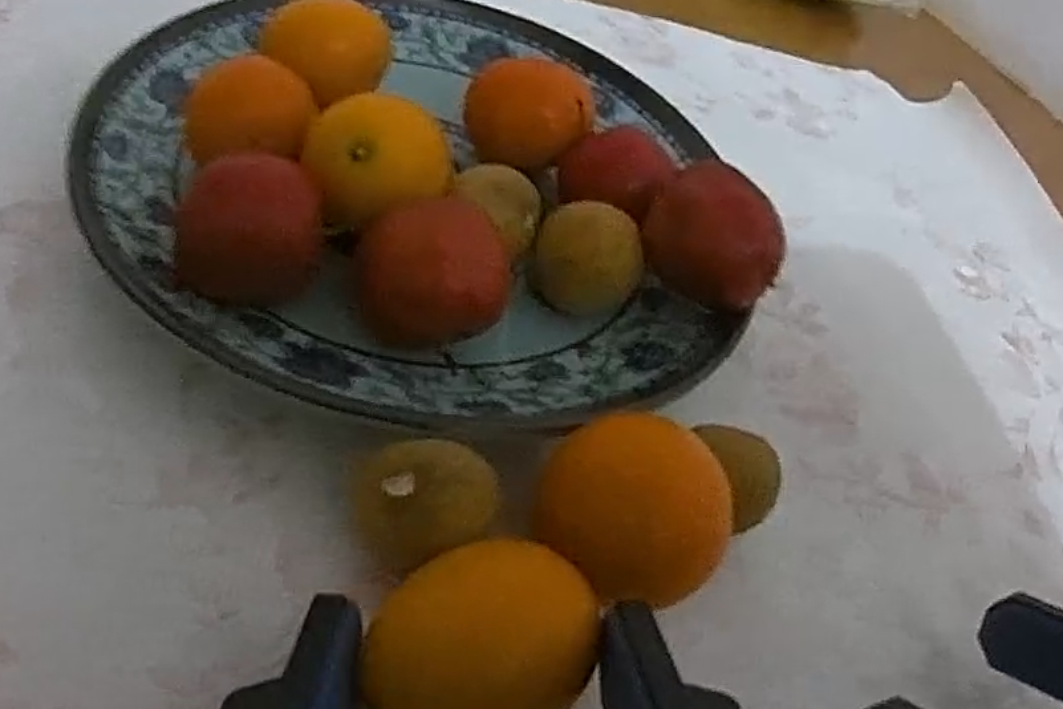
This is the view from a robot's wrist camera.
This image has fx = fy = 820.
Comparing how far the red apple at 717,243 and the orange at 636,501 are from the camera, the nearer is the orange.
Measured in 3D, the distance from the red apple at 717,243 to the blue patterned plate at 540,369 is 5 centimetres.
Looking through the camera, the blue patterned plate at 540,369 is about 17 centimetres away.
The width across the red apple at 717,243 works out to 3 centimetres.
